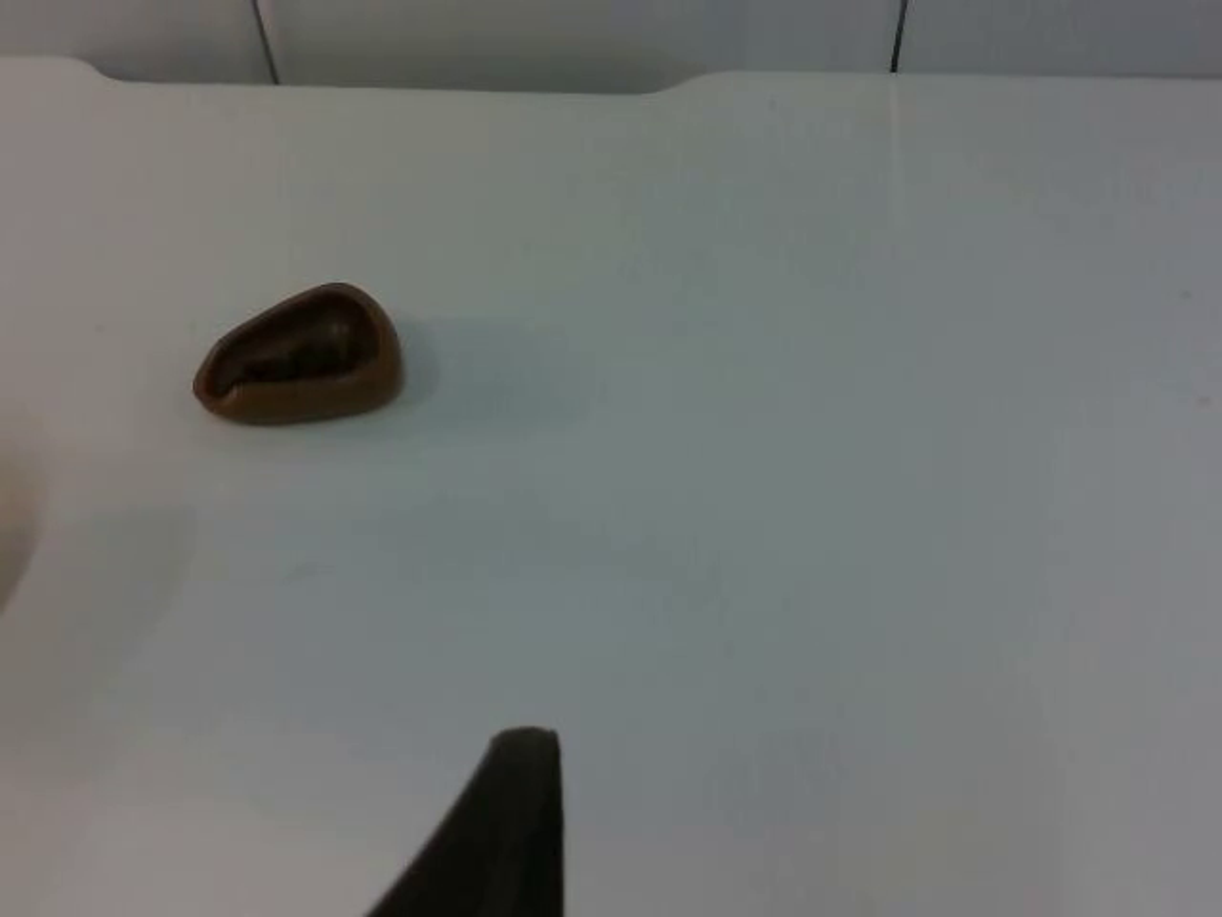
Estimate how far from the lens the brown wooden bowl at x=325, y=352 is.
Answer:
535 millimetres
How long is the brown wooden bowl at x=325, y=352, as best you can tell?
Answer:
93 millimetres
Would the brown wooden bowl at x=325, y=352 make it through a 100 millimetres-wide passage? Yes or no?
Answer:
Yes
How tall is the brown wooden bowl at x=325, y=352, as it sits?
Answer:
43 millimetres
